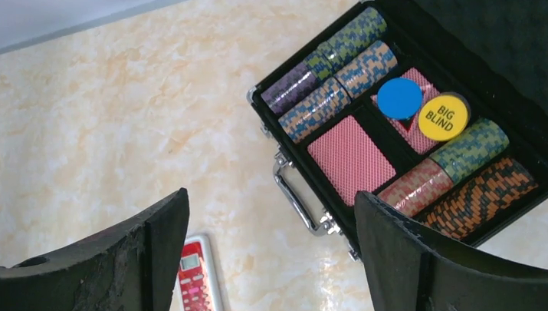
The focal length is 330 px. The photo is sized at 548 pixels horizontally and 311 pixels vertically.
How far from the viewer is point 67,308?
0.210 feet

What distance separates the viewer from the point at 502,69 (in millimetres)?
329

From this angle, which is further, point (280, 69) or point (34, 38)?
point (34, 38)

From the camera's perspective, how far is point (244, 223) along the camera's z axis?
1.437ft

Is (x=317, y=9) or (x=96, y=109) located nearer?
(x=317, y=9)

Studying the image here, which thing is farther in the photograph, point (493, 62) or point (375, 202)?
point (493, 62)

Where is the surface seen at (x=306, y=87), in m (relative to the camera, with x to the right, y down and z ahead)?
(0.040, -0.083, 0.408)

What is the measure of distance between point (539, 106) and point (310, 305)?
12.53 inches

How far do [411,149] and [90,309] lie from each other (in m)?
0.36

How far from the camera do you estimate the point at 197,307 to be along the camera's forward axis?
41.8 cm

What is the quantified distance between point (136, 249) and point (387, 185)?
1.044ft

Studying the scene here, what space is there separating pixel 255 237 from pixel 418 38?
1.029ft

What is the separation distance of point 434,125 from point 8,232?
0.70 metres

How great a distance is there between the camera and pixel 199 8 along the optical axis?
1.802ft

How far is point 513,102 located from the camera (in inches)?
12.85

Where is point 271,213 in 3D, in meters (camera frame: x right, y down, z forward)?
(-0.003, 0.074, 0.429)

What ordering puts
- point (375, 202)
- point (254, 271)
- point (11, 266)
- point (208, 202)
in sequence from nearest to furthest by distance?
1. point (375, 202)
2. point (254, 271)
3. point (208, 202)
4. point (11, 266)

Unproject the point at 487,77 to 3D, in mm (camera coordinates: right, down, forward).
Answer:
(225, -82, 341)

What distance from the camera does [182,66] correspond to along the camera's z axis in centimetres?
53.4

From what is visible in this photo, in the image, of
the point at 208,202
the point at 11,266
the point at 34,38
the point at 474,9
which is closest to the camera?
the point at 474,9

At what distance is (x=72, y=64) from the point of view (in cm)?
62.4

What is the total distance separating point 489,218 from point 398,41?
0.726ft

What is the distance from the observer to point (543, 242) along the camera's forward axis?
32.6 centimetres
